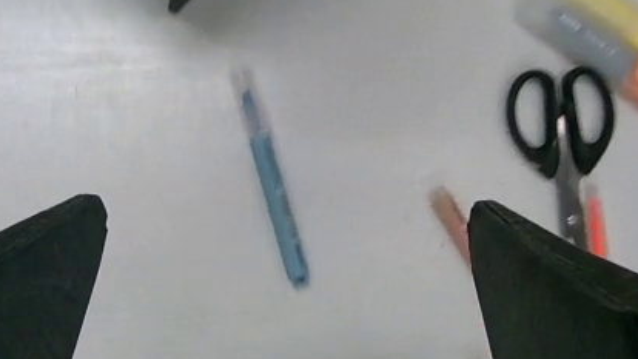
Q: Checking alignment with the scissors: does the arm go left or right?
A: Right.
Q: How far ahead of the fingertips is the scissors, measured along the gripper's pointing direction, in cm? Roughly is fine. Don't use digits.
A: Fourteen centimetres.
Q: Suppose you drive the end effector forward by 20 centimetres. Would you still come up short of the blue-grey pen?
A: No.
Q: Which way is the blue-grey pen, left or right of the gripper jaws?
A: Left.
